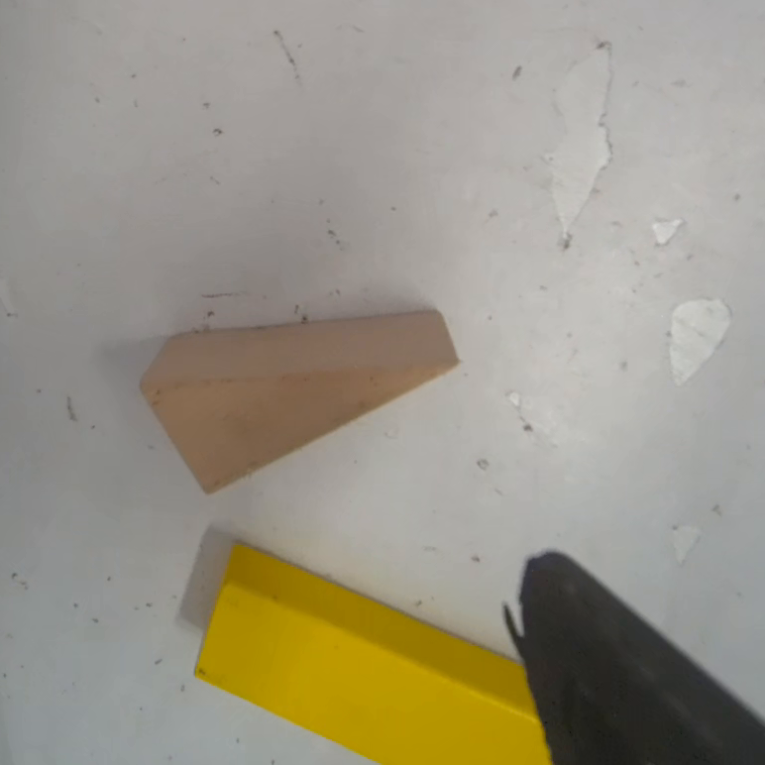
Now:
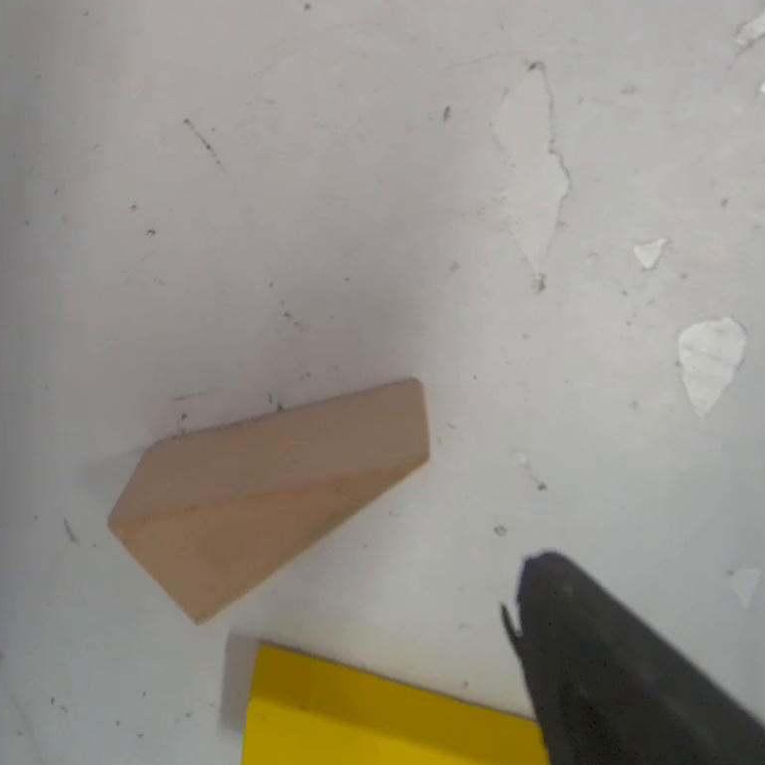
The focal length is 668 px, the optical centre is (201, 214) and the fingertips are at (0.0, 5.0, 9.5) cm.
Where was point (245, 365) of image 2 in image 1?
[280, 273]
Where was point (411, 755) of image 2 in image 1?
[377, 656]
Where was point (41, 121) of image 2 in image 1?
[133, 4]
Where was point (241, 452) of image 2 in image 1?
[269, 346]
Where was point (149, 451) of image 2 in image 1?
[170, 340]
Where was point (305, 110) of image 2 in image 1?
[390, 44]
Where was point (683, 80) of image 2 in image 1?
[725, 83]
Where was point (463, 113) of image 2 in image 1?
[531, 75]
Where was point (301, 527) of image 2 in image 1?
[324, 413]
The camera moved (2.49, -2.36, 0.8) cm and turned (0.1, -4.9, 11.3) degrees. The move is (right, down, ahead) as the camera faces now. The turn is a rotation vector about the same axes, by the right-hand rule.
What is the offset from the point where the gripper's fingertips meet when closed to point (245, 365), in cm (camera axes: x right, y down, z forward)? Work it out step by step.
Match in image 1: (280, 273)
Lens distortion: small
With the camera's turn undone = (280, 273) rotated by (-0.1, 4.9, -11.3) degrees = (349, 252)
Disparity in y = 252 - 365 = -113 px
Pixels from centre = 252 - 214 = 38 px
Depth = (focal length * move down - pixels from centre * move ahead) / disparity = (668 * (-2.36) - 38 * 0.8) / (-113) = (-1576.48 - 30.4) / (-113) = -1606.88 / (-113) = 14.2 cm
Right of the camera: about 0.9 cm
Down from the camera: about 3.0 cm
Offset = (right, down, depth) - fingertips = (0.9, 3.0, 14.2) - (0.0, 5.0, 9.5) = (0.9, -2.0, 4.7) cm
Between the fingers? no
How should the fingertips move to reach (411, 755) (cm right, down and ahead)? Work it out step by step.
Match in image 1: (377, 656)
Lens distortion: small
With the camera's turn undone = (377, 656) rotated by (-0.1, 4.9, -11.3) degrees = (527, 622)
Disparity in y = 622 - 755 = -133 px
Pixels from centre = 622 - 214 = 408 px
Depth = (focal length * move down - pixels from centre * move ahead) / disparity = (668 * (-2.36) - 408 * 0.8) / (-133) = (-1576.48 - 326.4) / (-133) = -1902.88 / (-133) = 14.3 cm
Right of the camera: about 4.6 cm
Down from the camera: about 10.8 cm
Offset = (right, down, depth) - fingertips = (4.6, 10.8, 14.3) - (0.0, 5.0, 9.5) = (4.6, 5.8, 4.8) cm
Between the fingers? no
